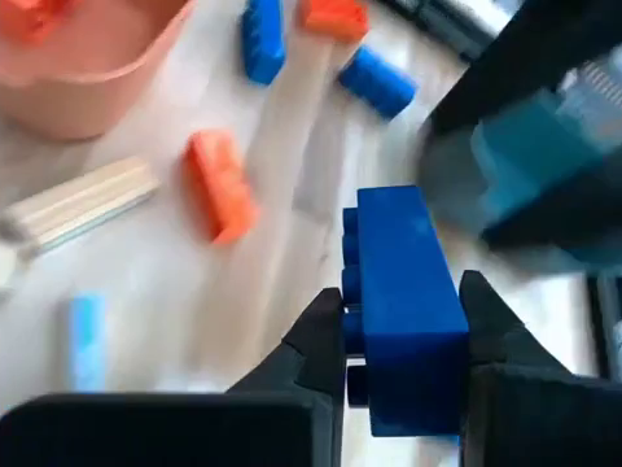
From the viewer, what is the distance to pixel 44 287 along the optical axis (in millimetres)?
217

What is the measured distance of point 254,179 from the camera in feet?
0.996

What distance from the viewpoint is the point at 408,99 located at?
0.377 m

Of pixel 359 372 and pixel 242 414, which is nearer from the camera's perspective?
pixel 242 414

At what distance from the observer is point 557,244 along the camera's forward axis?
0.499 feet

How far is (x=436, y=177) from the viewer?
36.5 cm

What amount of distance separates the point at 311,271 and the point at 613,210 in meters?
0.191

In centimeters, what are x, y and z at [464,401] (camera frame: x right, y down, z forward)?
(2.6, 2.8, 7.0)

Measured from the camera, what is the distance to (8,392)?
7.66 inches

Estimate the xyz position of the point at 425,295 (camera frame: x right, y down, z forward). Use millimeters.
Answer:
(25, 13, 90)

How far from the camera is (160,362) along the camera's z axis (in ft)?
0.757

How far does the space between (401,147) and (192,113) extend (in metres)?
0.196

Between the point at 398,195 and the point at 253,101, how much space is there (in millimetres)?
228

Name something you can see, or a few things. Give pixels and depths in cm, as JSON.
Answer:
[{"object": "long blue brick", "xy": [401, 301], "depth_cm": 8.9}]

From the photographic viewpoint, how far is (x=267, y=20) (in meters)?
0.323

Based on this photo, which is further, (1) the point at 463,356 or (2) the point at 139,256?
(2) the point at 139,256

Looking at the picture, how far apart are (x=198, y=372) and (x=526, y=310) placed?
0.316m

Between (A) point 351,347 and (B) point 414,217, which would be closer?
(A) point 351,347
